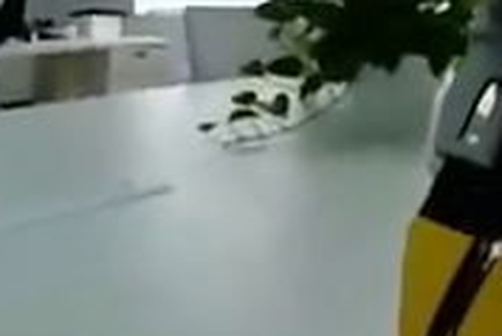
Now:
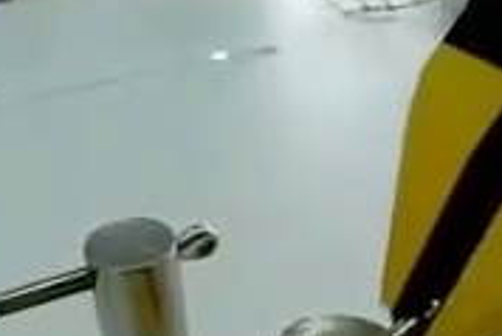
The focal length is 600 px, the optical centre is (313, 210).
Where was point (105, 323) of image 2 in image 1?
out of view
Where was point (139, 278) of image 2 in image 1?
out of view
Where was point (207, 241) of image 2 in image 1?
out of view
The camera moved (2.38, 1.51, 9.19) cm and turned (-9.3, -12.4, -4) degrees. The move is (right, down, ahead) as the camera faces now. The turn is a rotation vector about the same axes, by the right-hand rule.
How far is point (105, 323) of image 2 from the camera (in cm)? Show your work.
Match in image 1: out of view, so can't triangulate
Estimated depth ≈ 11.7 cm
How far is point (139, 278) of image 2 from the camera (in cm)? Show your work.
Match in image 1: out of view, so can't triangulate
Estimated depth ≈ 11.0 cm
